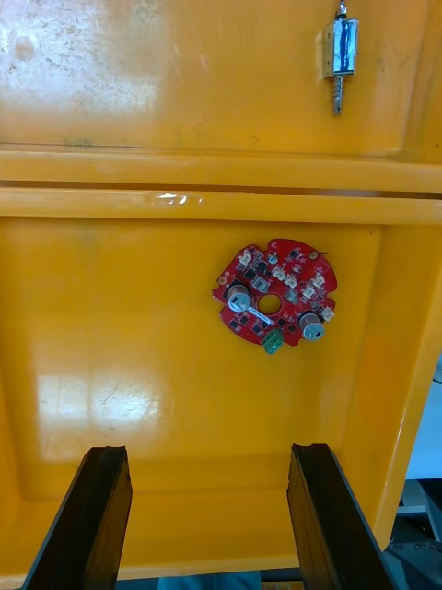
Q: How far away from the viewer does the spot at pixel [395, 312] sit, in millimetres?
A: I'd say 268 millimetres.
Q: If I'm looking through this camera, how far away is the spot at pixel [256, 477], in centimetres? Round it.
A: Roughly 35 centimetres from the viewpoint.
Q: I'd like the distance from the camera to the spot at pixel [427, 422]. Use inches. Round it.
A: The spot at pixel [427, 422] sits about 14 inches away.
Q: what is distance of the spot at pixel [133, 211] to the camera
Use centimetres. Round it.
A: 20 centimetres, roughly.
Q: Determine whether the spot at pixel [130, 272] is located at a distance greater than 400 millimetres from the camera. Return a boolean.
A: False
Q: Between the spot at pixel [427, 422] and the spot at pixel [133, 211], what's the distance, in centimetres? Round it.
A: roughly 35 centimetres
